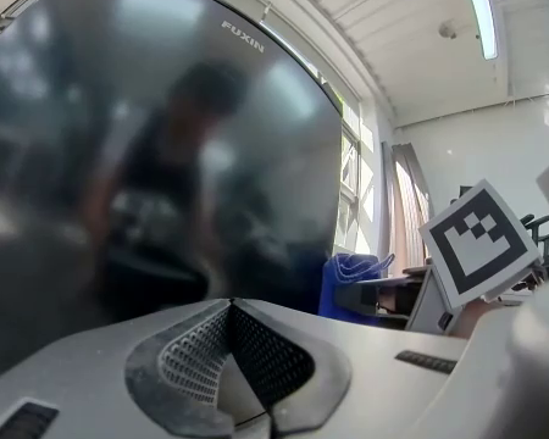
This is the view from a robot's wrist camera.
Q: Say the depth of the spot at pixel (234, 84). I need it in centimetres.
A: I'd estimate 13.7 cm.
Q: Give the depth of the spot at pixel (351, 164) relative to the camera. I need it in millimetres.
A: The camera is 2325 mm from the spot at pixel (351, 164).
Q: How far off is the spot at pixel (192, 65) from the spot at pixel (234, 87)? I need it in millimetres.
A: roughly 41 mm
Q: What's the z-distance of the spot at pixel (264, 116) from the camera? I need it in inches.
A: Looks like 6.3 in.
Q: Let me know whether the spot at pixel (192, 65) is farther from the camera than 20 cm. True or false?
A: False
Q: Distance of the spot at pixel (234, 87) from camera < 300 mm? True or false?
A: True
